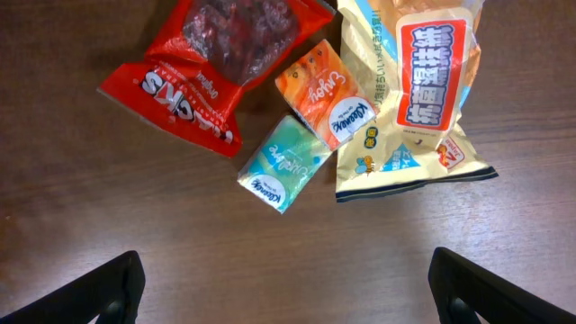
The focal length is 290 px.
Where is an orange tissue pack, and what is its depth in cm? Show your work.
Location: (325, 90)
Edge pixels: (298, 59), (354, 132)
Apparent span = √((354 − 298)² + (132 − 59)²) = 92 px
Real span ≈ 7.4 cm
Depth = focal length × real span ÷ apparent span = 290 × 7.4 ÷ 92 = 23.3 cm
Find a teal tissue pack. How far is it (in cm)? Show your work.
Location: (281, 162)
Edge pixels: (258, 196), (310, 132)
Apparent span = √((310 − 258)² + (196 − 132)²) = 82 px
Real span ≈ 7.2 cm
Depth = focal length × real span ÷ apparent span = 290 × 7.2 ÷ 82 = 25.5 cm
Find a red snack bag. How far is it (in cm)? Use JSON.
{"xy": [216, 62], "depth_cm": 22.4}
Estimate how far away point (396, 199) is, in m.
0.298
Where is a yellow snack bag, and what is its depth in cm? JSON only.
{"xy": [418, 99], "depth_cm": 24.2}
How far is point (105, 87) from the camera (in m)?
0.222
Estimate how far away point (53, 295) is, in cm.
6.5
